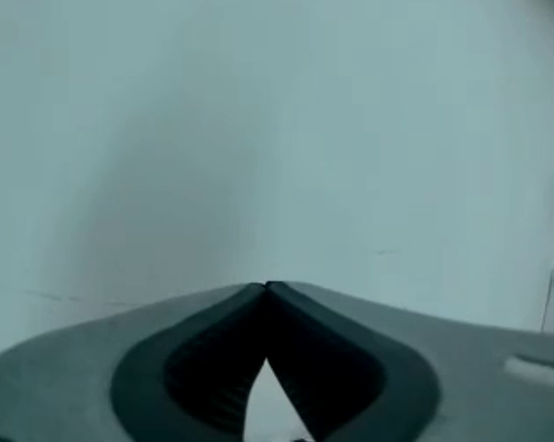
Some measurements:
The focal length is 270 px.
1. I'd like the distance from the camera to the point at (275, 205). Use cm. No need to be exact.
The distance between the lens and the point at (275, 205) is 39 centimeters.
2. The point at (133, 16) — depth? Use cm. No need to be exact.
The distance from the camera to the point at (133, 16) is 28 centimeters.
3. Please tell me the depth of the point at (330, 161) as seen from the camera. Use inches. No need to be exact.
The depth of the point at (330, 161) is 16 inches.
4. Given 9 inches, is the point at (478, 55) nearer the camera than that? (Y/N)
N
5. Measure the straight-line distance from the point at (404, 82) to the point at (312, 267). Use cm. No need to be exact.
The point at (404, 82) and the point at (312, 267) are 40 centimeters apart.
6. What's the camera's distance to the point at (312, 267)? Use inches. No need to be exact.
In camera coordinates, the point at (312, 267) has a depth of 17 inches.
